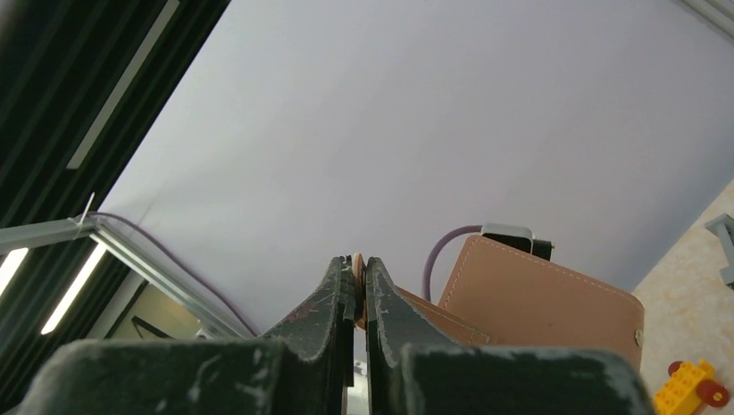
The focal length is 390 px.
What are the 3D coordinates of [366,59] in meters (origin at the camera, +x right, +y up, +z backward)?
(-0.001, 0.278, -0.727)

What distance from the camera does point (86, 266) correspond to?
9.664ft

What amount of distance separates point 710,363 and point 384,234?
51.3cm

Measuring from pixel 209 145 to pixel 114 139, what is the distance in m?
1.980

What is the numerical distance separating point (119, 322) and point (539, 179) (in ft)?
13.034

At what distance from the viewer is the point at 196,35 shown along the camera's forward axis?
2.402m

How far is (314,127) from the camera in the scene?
752 millimetres

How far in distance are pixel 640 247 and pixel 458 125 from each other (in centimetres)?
41.6

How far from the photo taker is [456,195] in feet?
2.435

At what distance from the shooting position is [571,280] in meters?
0.174

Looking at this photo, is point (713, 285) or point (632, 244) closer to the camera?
point (713, 285)

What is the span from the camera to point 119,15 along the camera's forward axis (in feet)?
6.049

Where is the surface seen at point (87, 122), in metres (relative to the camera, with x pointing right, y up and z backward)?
(-1.491, 0.451, -2.053)

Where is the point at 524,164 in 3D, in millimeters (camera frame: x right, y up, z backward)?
(297, 80, -723)

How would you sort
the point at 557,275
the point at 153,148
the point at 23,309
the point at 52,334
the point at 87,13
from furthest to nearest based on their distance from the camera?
the point at 52,334
the point at 23,309
the point at 87,13
the point at 153,148
the point at 557,275

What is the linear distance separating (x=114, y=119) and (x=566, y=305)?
2.640 metres

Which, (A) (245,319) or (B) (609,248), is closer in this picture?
(B) (609,248)

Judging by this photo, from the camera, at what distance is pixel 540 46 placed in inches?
27.35

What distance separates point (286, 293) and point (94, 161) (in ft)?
7.004

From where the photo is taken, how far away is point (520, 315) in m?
0.175

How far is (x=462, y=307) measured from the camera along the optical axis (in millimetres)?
183

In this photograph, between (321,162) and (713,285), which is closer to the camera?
(713,285)

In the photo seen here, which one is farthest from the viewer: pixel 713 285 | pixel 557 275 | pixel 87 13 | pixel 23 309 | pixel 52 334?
pixel 52 334
